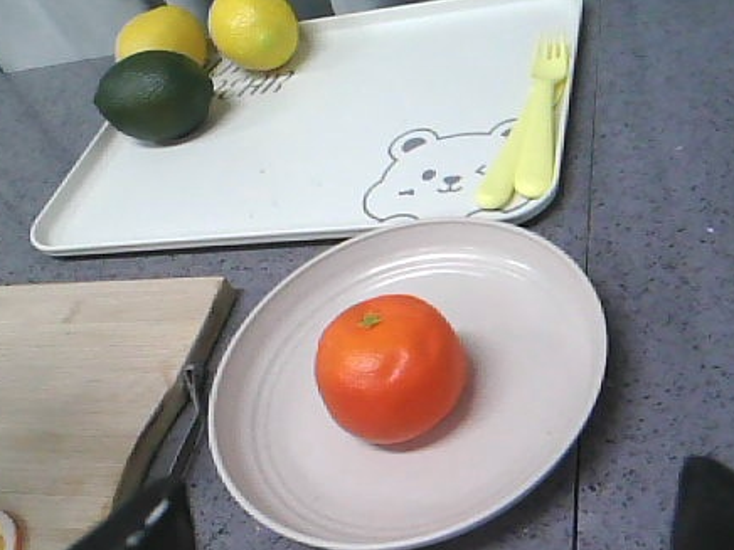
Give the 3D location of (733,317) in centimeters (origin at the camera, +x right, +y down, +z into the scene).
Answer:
(17.4, 2.0, 38.3)

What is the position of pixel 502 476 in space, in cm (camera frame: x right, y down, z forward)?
(5.9, 8.8, 35.5)

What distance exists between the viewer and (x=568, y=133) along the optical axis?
1.706 ft

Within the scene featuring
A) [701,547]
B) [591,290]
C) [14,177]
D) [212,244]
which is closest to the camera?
[701,547]

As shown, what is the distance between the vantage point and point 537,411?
1.229 feet

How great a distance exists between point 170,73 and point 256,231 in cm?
16.9

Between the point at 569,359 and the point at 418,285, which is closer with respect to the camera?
the point at 569,359

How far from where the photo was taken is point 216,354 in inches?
18.84

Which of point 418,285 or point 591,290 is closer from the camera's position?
point 591,290

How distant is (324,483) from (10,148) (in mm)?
501

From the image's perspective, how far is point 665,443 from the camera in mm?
348

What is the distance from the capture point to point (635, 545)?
32.0 cm

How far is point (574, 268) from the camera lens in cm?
39.7

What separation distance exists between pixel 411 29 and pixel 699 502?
0.614 m

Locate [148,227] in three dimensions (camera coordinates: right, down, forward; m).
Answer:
(-0.149, -0.032, 0.587)

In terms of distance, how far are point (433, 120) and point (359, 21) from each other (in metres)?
0.168

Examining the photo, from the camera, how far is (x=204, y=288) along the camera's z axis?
1.640 feet

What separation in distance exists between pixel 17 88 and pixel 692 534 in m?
0.847

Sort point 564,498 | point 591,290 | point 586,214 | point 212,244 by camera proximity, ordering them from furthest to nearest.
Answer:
point 212,244 > point 586,214 > point 591,290 > point 564,498

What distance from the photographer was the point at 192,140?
0.653 metres

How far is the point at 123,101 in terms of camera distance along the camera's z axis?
2.053 feet

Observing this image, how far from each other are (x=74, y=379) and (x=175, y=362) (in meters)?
0.063
